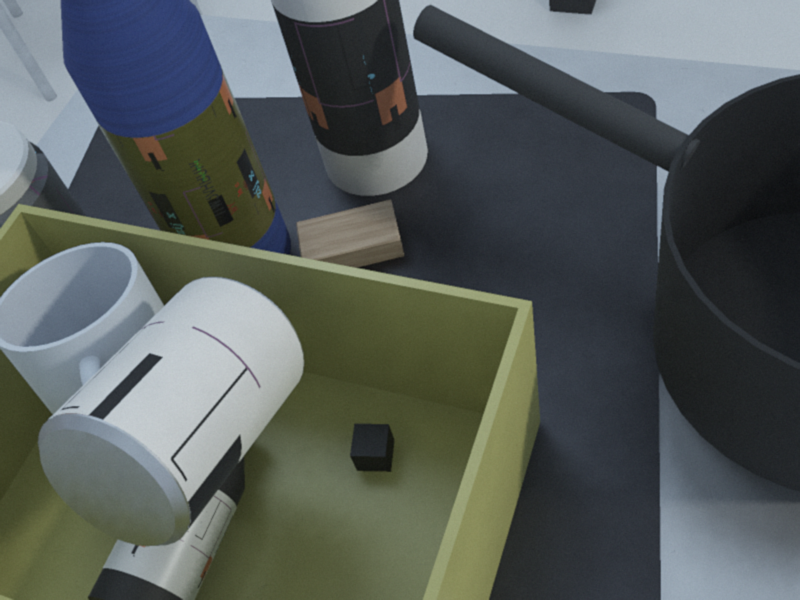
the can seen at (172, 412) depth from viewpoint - 36.6 cm
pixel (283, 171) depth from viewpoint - 66.7 cm
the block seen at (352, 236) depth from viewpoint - 59.5 cm
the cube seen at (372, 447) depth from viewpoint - 49.8 cm
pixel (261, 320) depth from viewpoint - 41.7 cm
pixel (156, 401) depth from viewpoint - 36.6 cm
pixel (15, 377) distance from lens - 53.1 cm
